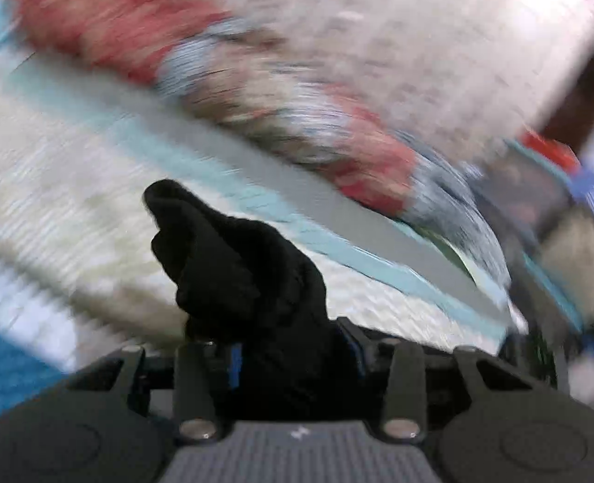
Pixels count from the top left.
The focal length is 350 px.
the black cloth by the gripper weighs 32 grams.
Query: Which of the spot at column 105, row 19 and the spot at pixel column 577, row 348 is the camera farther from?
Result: spot at pixel column 577, row 348
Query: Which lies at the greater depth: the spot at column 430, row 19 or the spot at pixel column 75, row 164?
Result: spot at column 430, row 19
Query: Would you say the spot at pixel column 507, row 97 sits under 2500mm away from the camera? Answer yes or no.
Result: Yes
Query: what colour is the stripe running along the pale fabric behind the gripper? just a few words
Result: pale blue-green
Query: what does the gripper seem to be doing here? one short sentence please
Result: it seems to be picking up or moving a piece of black cloth.
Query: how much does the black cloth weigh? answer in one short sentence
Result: the black cloth weighs 32 grams.
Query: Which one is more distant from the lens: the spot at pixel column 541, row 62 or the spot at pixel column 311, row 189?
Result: spot at pixel column 541, row 62
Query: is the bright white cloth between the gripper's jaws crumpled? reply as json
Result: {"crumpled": true, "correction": "the cloth between the jaws is black, not bright white"}
